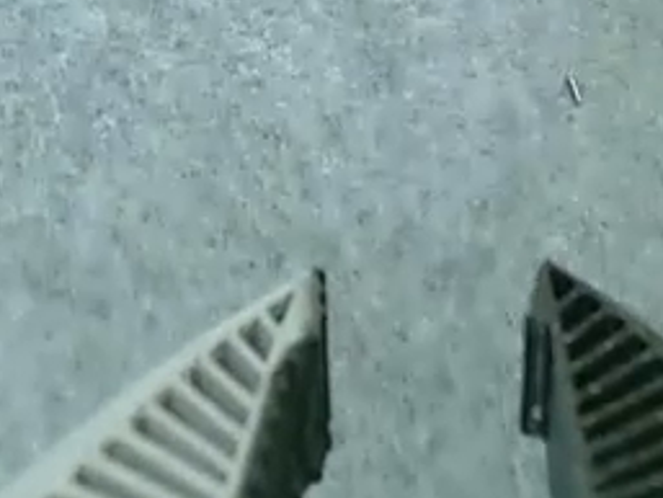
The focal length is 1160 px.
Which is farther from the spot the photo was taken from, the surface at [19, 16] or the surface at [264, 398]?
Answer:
the surface at [19, 16]
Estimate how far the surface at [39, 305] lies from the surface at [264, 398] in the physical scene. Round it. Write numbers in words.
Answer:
seventeen centimetres
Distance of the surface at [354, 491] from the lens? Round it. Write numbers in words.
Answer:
twenty-six centimetres
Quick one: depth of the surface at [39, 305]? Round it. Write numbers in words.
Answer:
twenty-seven centimetres
